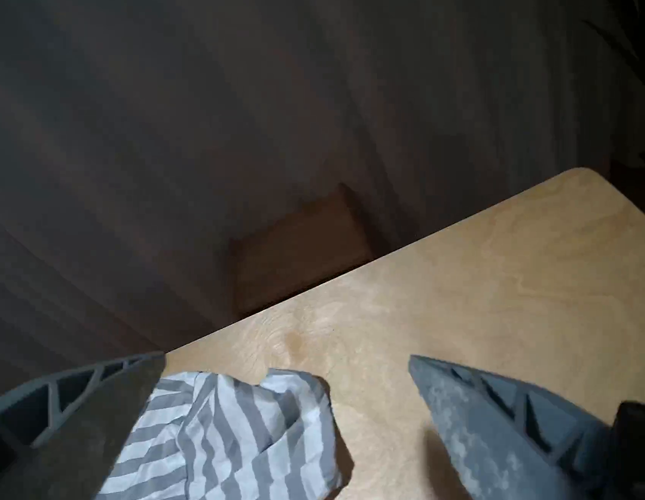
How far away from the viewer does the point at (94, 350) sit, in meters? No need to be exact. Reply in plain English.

The image puts the point at (94, 350) at a depth of 1.21 metres.

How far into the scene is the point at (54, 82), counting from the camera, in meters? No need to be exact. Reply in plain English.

The point at (54, 82) is at a depth of 0.69 metres.

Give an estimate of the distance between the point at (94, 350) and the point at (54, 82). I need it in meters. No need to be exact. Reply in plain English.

The distance separating the point at (94, 350) and the point at (54, 82) is roughly 0.92 metres.

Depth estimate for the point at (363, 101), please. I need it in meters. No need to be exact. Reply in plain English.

The z-distance from the camera to the point at (363, 101) is 0.84 metres.

